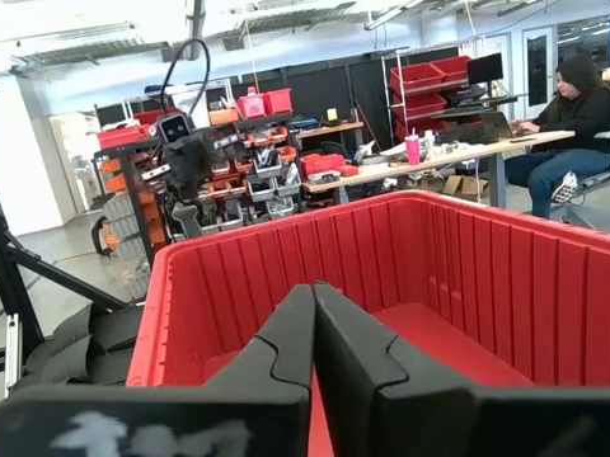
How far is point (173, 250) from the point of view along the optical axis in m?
0.625

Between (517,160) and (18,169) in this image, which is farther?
(18,169)

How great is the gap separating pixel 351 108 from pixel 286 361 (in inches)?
204.28

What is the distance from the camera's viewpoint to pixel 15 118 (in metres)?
5.043

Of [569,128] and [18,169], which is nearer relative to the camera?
[569,128]

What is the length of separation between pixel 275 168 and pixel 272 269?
177.3 cm

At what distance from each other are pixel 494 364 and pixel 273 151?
2.014 meters

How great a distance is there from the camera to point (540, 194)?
304.6 centimetres

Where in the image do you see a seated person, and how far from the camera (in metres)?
(586, 114), 2.916 metres

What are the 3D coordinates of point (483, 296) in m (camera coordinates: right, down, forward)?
(0.231, 0.089, 0.557)

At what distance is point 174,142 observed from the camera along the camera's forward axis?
0.625m

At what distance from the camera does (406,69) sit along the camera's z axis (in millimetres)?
5016

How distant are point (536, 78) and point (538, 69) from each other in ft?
0.345

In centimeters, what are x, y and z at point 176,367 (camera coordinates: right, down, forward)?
(-12.5, 13.4, 38.6)

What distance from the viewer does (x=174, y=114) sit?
26.08 inches

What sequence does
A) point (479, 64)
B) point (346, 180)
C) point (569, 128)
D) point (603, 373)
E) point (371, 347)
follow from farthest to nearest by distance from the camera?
point (479, 64) > point (569, 128) > point (346, 180) > point (603, 373) > point (371, 347)

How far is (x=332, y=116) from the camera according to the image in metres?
4.670

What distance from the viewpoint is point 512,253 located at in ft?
1.583
